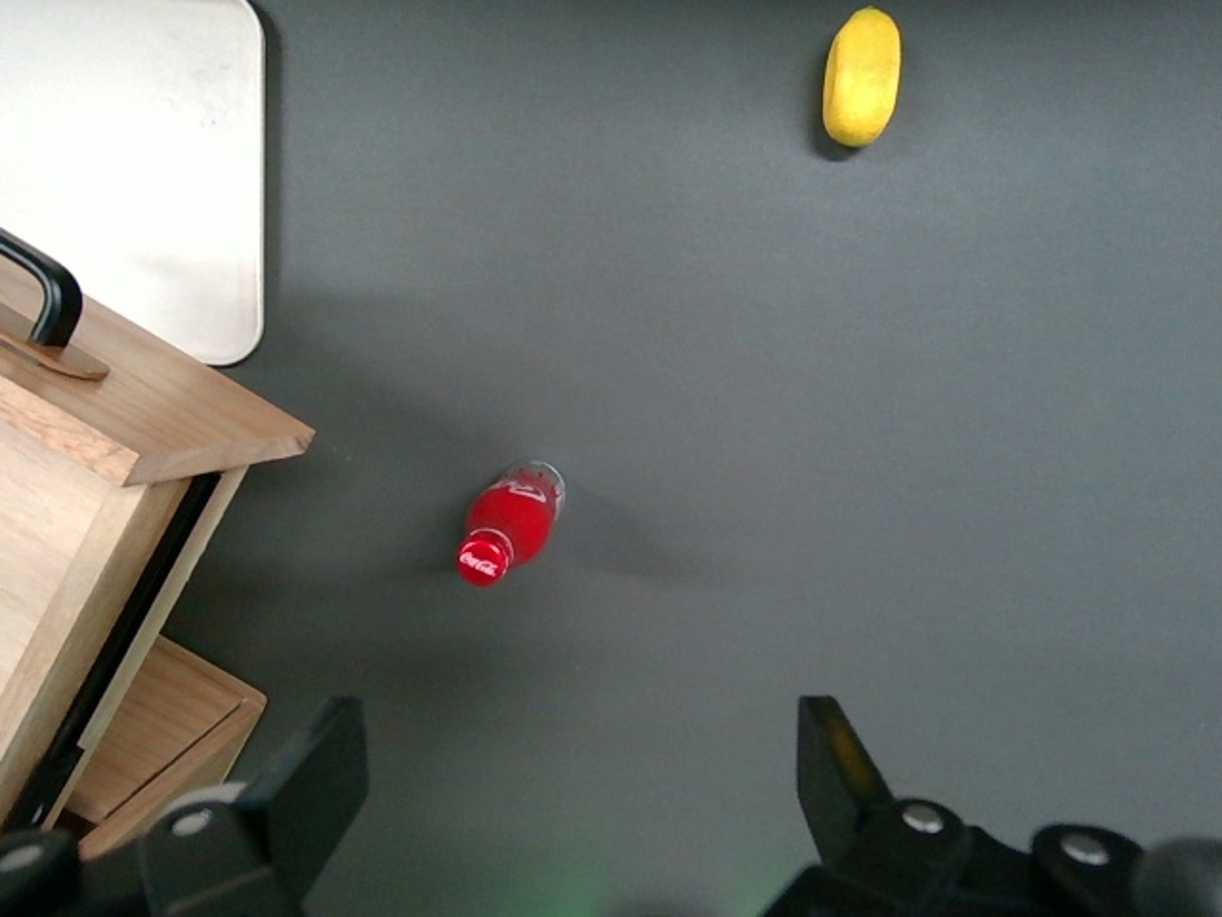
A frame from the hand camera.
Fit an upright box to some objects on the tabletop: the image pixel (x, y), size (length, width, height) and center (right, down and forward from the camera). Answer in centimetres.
red coca-cola bottle: [510, 522], [4.8, 4.4, 18.5], [-6.1, 3.3, 49.6] cm

